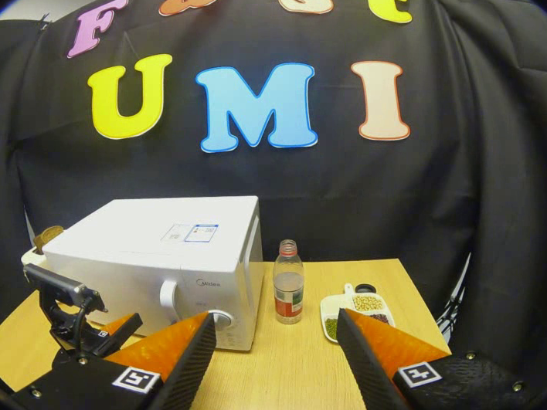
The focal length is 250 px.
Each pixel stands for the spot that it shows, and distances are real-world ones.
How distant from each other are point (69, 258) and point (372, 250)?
82.5cm

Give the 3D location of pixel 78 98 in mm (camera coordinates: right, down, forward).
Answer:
(-718, -458, 615)

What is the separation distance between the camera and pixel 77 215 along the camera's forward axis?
2.498 feet

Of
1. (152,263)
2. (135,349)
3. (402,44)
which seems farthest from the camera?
(402,44)

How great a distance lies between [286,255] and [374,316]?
0.261 meters

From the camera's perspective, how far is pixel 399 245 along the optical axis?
754 millimetres

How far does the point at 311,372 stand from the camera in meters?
0.348

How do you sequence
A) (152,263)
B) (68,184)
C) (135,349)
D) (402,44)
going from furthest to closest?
1. (68,184)
2. (402,44)
3. (152,263)
4. (135,349)

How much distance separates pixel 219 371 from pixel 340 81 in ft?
2.855

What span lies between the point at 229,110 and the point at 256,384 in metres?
0.760

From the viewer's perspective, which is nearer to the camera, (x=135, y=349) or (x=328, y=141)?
(x=135, y=349)

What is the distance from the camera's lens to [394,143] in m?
0.671

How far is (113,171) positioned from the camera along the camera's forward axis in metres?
0.717

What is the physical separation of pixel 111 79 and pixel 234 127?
50.6 centimetres

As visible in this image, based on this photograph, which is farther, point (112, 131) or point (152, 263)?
point (112, 131)

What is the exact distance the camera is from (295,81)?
640 millimetres

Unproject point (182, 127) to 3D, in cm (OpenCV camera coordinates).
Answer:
(-27.4, -27.1, 68.2)

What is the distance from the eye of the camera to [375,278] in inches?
24.28

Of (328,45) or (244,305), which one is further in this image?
(328,45)

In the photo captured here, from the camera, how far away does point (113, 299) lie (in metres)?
0.337

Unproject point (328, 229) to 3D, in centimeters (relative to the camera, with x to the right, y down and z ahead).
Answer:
(17.4, 8.8, 76.1)

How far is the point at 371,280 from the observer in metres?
0.610

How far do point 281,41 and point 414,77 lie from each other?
44.1 centimetres
